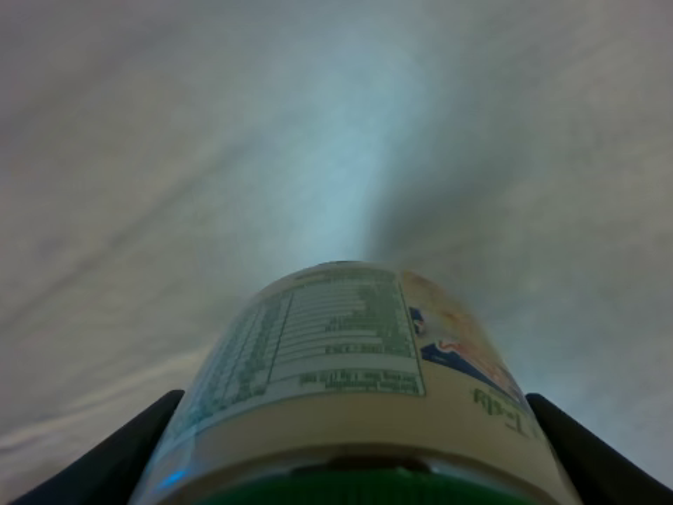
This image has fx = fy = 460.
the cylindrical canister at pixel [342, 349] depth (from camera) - 7.1 cm
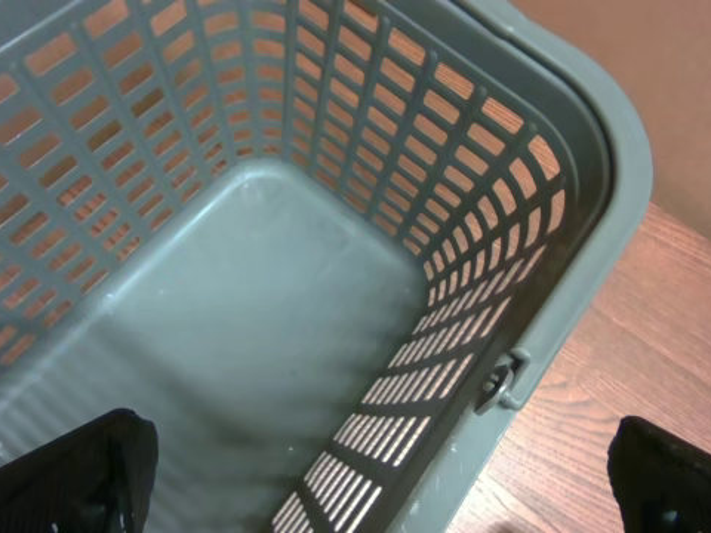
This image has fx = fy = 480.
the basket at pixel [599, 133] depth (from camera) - 22.5 cm
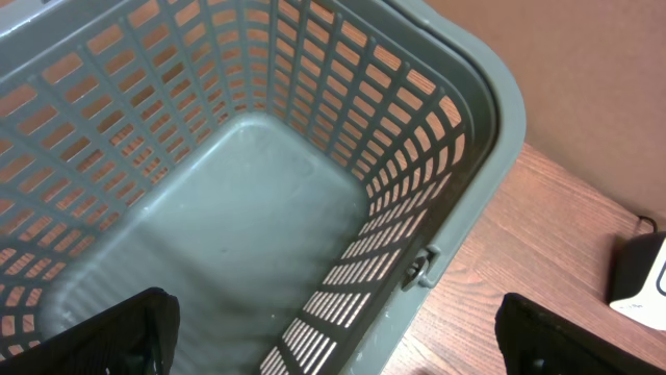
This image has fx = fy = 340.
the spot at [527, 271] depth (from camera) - 49.6 cm
